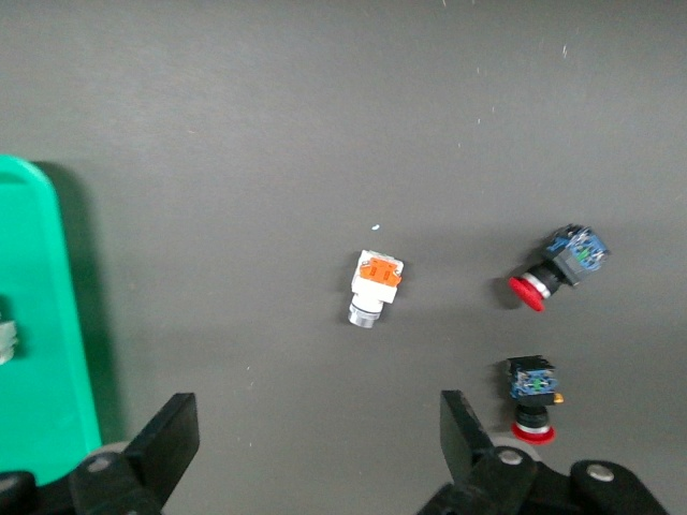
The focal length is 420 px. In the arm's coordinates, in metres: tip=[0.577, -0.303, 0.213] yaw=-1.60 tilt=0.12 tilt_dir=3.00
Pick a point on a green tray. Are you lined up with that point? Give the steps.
Green tray: pixel (48, 423)
Spot straight below the gripper: (338, 279)
Error right in the picture ≈ -0.297 m
Error up in the picture ≈ -0.146 m
Picture right, in the arm's axes = (cos(yaw), sin(yaw)) = (cos(-1.60), sin(-1.60)) = (-0.029, -1.000)
Picture up, in the arm's axes = (-sin(yaw), cos(yaw)) = (1.000, -0.029)
Move = error right × picture right + error up × picture up = -0.297 × (-0.029, -1.000) + (-0.146) × (1.000, -0.029) = (-0.137, 0.301) m
Target = tip + move = (0.577, -0.303) + (-0.137, 0.301) = (0.440, -0.002) m
Distance to move = √((-0.137)² + 0.301²) = 0.331 m
Lined up (within 0.02 m)? 0.331 ≥ 0.02, so no
